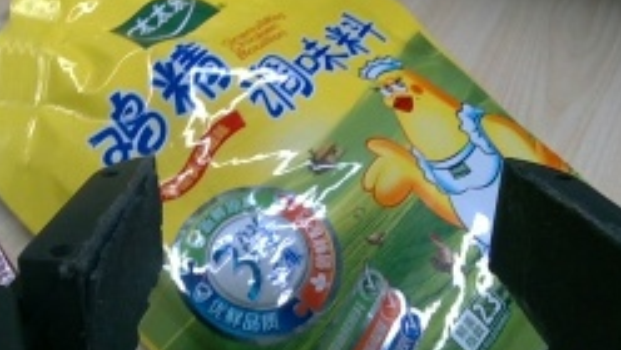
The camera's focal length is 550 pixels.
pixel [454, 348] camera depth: 0.140 meters
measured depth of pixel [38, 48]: 0.162 meters
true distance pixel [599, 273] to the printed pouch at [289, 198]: 0.088 meters
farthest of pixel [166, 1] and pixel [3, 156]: pixel [166, 1]
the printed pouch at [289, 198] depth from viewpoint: 0.151 meters
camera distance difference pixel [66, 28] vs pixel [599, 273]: 0.094 meters
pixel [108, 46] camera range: 0.168 meters
